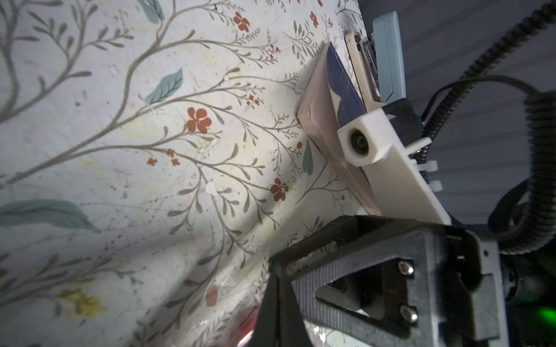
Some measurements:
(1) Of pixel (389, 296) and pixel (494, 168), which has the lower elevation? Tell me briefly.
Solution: It's pixel (389, 296).
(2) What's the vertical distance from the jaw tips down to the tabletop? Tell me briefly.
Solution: The drop is 3.6 cm.
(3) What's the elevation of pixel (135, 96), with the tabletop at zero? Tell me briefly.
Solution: Its height is 0.0 cm.
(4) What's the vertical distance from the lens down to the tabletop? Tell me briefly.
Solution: It's 11.0 cm up.
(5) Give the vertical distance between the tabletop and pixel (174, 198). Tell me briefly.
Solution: Its height is 0.0 cm.
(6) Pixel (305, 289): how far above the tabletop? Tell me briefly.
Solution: It's 4.4 cm up.
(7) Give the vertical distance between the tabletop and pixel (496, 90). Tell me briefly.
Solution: Its height is 16.0 cm.
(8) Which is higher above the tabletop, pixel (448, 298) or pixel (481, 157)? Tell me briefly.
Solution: Pixel (481, 157) is higher.
